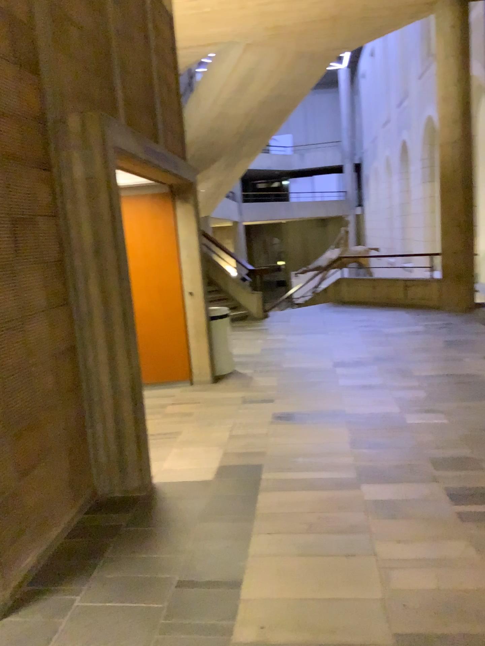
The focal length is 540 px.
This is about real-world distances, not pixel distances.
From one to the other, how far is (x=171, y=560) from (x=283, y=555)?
0.53m

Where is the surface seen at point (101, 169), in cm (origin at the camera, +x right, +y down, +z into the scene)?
(-81, -85, 310)

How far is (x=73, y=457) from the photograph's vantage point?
305 cm

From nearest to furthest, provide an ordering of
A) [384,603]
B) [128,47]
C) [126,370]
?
[384,603], [126,370], [128,47]

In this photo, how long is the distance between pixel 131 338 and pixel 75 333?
323 mm

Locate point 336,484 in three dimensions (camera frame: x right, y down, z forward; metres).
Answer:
(0.56, 1.01, 3.21)

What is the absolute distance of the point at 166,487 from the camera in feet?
11.0

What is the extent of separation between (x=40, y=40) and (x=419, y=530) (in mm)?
3199

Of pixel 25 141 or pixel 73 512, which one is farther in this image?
pixel 73 512

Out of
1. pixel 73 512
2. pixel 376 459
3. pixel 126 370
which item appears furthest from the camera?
pixel 376 459

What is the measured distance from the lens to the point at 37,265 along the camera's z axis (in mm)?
2771

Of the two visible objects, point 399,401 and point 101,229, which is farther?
point 399,401

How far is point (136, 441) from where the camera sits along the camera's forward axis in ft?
10.9

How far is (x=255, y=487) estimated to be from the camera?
326 cm

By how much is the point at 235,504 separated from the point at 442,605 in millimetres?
1250

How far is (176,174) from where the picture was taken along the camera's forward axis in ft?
15.2

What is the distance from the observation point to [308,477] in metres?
3.35

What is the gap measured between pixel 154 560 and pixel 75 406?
1005 mm

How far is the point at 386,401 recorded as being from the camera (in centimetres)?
460

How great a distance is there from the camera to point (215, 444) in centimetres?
401

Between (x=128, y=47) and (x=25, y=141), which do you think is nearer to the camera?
(x=25, y=141)

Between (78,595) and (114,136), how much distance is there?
8.00 ft

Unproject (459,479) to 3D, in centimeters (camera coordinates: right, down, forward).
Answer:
(127, 95, 313)
